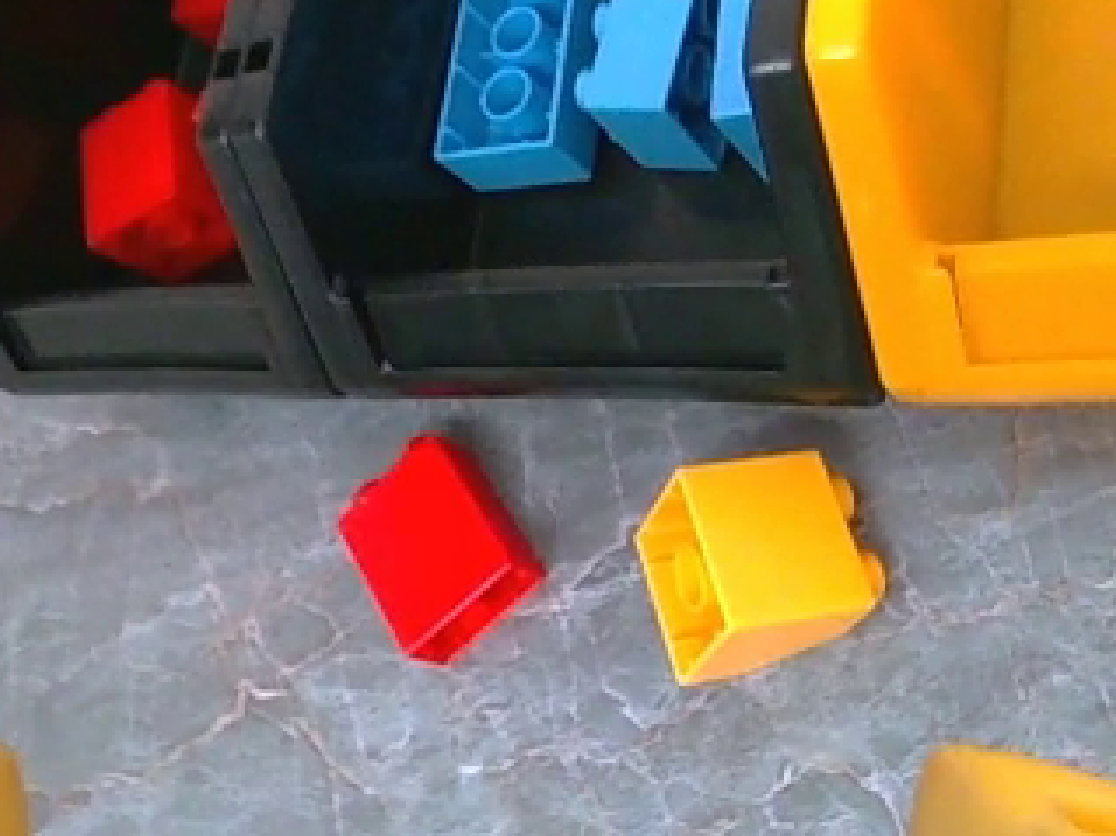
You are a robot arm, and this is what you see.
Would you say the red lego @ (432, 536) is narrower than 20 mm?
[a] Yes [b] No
[b]

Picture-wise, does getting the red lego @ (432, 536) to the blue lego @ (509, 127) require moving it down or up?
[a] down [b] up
[b]

